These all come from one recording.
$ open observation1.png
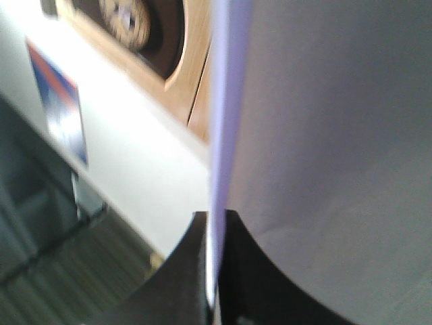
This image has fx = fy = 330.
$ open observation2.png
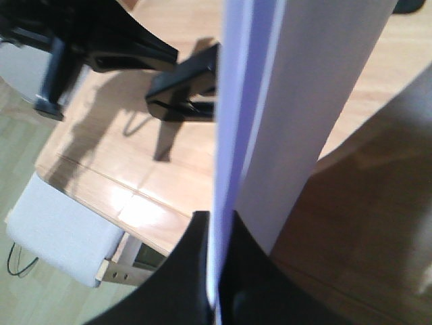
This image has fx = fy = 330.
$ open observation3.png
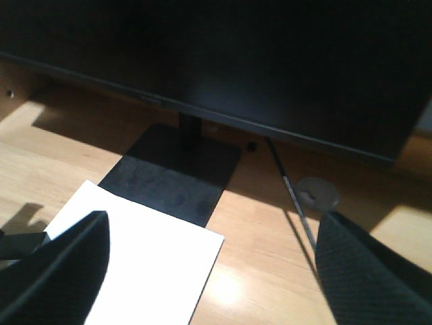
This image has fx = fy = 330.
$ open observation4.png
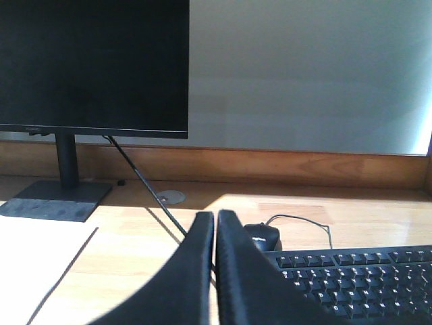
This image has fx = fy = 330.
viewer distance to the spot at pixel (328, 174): 750 mm
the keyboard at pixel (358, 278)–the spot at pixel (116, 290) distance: 305 mm
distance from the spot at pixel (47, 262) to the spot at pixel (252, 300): 495 mm
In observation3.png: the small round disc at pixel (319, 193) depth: 504 mm
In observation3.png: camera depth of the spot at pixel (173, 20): 325 mm
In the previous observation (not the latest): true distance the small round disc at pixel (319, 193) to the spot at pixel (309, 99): 226 mm
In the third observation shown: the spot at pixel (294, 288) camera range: 398 mm
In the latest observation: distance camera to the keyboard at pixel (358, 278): 420 mm
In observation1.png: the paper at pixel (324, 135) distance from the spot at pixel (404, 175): 79 mm
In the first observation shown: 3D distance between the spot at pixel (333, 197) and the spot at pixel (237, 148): 104 mm
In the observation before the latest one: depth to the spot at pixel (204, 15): 310 mm
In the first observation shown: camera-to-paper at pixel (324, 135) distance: 278 mm
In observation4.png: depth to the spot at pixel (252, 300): 67 mm
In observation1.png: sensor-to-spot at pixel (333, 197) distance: 324 mm
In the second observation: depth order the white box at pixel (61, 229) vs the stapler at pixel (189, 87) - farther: the white box
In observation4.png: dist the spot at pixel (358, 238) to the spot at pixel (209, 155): 341 mm
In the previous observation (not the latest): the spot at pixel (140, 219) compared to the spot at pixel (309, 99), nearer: the spot at pixel (309, 99)
